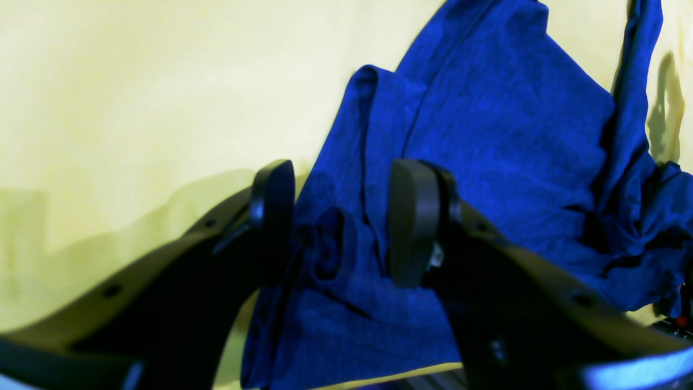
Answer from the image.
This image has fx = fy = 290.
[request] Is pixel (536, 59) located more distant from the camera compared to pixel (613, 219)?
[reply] No.
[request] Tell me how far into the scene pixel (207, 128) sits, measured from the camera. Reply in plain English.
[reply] Close to 4.9in.
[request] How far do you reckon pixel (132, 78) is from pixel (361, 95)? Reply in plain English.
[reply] Just about 3.8in.
